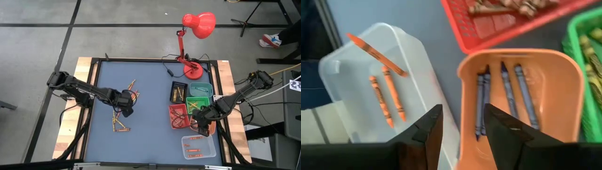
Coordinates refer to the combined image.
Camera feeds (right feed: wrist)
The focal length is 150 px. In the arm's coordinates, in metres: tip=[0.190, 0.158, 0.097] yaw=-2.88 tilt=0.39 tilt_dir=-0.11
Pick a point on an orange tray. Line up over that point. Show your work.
Orange tray: at (564, 75)
Where the gripper would land: (484, 84)
Offset right in the picture: about 0.074 m
Offset up in the picture: about 0.021 m
Picture right, in the arm's axes = (cos(yaw), sin(yaw)) = (cos(-2.88), sin(-2.88)) = (-0.966, -0.259)
Picture up, in the arm's axes = (-sin(yaw), cos(yaw)) = (0.259, -0.966)
Move = offset right * picture right + offset up * picture up = 0.074 * (-0.966, -0.259) + 0.021 * (0.259, -0.966) = (-0.066, -0.039) m
New position = tip + move = (0.190, 0.158) + (-0.066, -0.039) = (0.124, 0.119) m
Distance to move = sqrt((-0.066)^2 + (-0.039)^2) = 0.077 m
Lined up before the move (within 0.02 m)? 0.077 >= 0.02, so no
